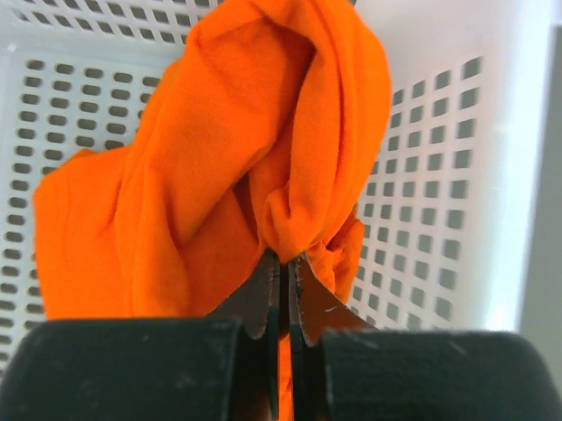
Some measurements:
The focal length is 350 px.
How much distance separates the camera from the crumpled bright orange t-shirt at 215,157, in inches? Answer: 5.0 inches
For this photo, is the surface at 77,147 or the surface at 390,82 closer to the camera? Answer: the surface at 390,82
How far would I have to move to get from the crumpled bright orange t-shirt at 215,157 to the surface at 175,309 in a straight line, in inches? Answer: 2.5 inches
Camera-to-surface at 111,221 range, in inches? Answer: 6.4 inches
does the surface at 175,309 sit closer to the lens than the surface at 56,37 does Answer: yep
